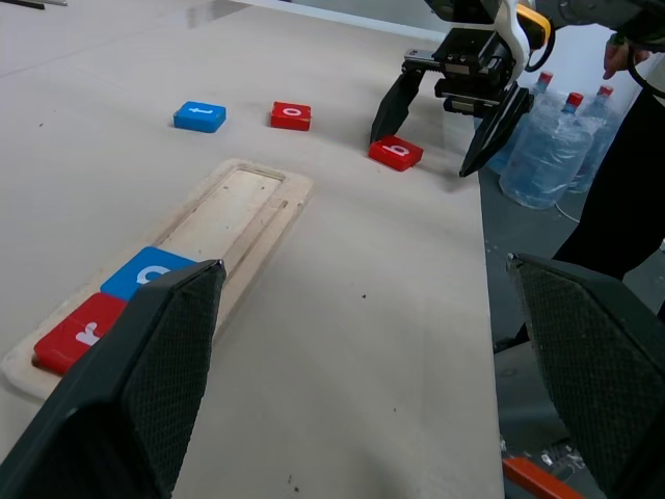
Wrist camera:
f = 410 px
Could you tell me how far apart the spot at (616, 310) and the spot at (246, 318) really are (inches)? around 5.3 in
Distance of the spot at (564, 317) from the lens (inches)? around 3.1 in
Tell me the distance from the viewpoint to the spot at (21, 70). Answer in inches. around 13.0 in
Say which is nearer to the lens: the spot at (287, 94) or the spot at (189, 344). the spot at (189, 344)
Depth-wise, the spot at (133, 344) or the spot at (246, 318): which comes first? the spot at (133, 344)
